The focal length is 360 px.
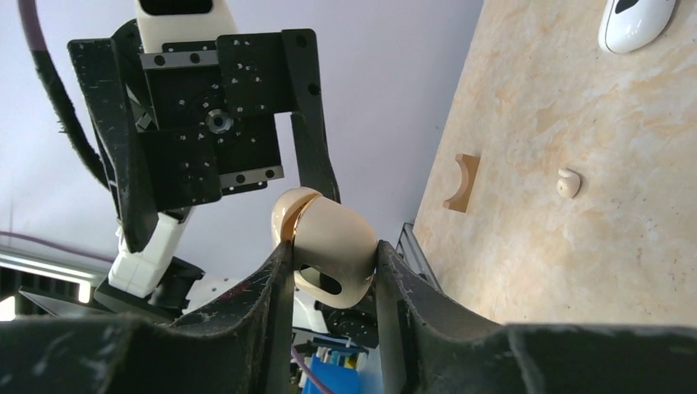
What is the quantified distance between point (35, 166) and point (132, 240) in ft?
2.714

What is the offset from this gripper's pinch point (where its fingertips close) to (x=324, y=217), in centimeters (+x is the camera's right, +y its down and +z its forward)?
(-0.5, -1.4, -1.9)

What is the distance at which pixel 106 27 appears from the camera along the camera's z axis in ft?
2.054

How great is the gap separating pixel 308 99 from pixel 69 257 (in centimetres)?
88.1

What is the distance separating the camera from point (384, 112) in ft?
2.307

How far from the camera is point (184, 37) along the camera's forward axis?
21.0 centimetres

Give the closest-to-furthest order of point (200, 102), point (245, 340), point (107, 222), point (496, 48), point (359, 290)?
1. point (245, 340)
2. point (359, 290)
3. point (200, 102)
4. point (496, 48)
5. point (107, 222)

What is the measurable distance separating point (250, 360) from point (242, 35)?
0.676 feet

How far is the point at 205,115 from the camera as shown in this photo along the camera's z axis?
0.745ft

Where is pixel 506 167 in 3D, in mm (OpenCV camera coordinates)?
(175, -36, 392)

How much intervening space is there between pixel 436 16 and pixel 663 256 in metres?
0.591

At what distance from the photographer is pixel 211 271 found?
0.799m

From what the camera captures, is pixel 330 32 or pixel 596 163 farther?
pixel 330 32

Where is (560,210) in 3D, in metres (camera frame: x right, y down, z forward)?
(0.171, 0.009, 0.286)

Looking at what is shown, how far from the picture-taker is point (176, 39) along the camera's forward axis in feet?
0.685

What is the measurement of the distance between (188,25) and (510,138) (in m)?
0.335

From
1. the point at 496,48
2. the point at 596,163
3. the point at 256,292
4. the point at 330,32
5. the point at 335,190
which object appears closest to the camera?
the point at 256,292

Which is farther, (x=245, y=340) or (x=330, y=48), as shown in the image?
(x=330, y=48)

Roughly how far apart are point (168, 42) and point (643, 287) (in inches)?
12.15

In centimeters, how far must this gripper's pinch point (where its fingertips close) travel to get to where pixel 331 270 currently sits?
2.1

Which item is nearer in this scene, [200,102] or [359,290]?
[359,290]

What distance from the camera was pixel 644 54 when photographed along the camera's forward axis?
0.239 meters

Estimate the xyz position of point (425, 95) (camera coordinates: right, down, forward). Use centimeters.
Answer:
(15.0, -20.3, 69.4)

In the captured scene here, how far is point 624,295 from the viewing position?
0.211 m

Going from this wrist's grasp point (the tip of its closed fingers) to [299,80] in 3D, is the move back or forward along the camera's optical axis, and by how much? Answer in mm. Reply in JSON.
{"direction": "forward", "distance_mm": 64}

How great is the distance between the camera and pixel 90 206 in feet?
2.532

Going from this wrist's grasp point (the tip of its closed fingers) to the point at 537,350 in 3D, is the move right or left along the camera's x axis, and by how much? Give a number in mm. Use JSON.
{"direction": "right", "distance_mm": 22}
